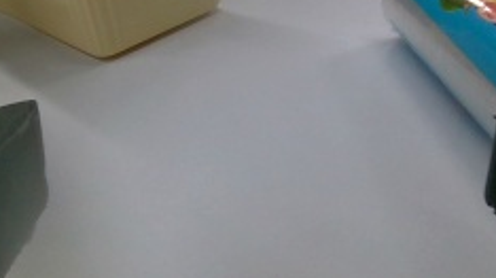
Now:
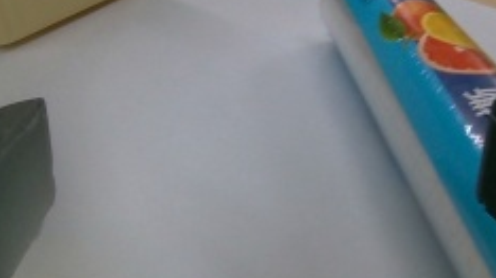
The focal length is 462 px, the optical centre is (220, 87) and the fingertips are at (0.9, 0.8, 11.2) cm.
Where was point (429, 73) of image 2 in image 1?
[494, 26]
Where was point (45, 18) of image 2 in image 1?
[140, 34]
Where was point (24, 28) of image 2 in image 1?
[125, 41]
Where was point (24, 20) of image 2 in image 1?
[125, 34]
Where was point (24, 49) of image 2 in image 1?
[123, 60]
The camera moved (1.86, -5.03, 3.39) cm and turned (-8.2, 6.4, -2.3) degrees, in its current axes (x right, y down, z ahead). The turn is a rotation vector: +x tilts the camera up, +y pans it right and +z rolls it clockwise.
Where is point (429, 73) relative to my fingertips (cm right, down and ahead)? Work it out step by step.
Match in image 1: (494, 26)
Lens distortion: small
Corrected for the turn = (494, 26) rotated by (8.2, -6.4, 2.3) degrees = (438, -28)
Parallax in y = -28 − 73 = -101 px
Pixels from centre = -28 − 87 = -115 px
Depth = (focal length × move down − pixels from centre × move ahead) / parallax = (462 × (-5.03) − (-115) × 3.39) / (-101) = (-2323.86 − (-389.85)) / (-101) = -1934.01 / (-101) = 19.1 cm
Right of the camera = (x − centre x) × depth / focal length = (429 − 220) × 19.1 / 462 = 8.6 cm
Down from the camera = (y − centre y) × depth / focal length = (73 − 87) × 19.1 / 462 = -0.6 cm
From the fingertips = (right, down, depth) − fingertips = (8.6, -0.6, 19.1) − (0.9, 0.8, 11.2) = (7.7, -1.4, 7.9) cm
Between the fingers? no
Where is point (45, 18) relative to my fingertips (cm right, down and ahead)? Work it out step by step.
Match in image 1: (140, 34)
Lens distortion: small
Corrected for the turn = (140, 34) rotated by (8.2, -6.4, 2.3) degrees = (86, -41)
Parallax in y = -41 − 18 = -59 px
Pixels from centre = -41 − 87 = -128 px
Depth = (focal length × move down − pixels from centre × move ahead) / parallax = (462 × (-5.03) − (-128) × 3.39) / (-59) = (-2323.86 − (-433.92)) / (-59) = -1889.94 / (-59) = 32.0 cm
Right of the camera = (x − centre x) × depth / focal length = (45 − 220) × 32.0 / 462 = -12.1 cm
Down from the camera = (y − centre y) × depth / focal length = (18 − 87) × 32.0 / 462 = -4.8 cm
From the fingertips = (right, down, depth) − fingertips = (-12.1, -4.8, 32.0) − (0.9, 0.8, 11.2) = (-13.0, -5.6, 20.8) cm
Between the fingers? no
